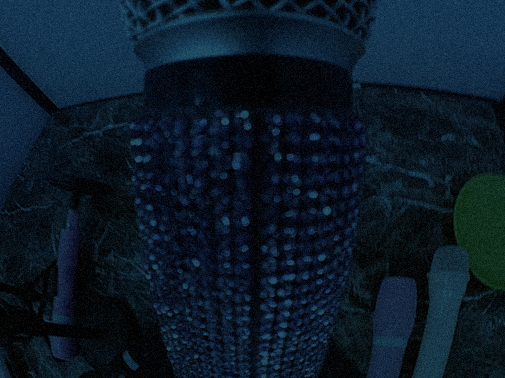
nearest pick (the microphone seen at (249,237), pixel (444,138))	the microphone seen at (249,237)
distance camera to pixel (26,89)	604 mm
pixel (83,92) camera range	620 mm
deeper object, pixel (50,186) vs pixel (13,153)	pixel (13,153)
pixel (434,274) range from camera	215 mm
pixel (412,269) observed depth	258 mm
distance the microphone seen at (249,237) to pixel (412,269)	292 mm
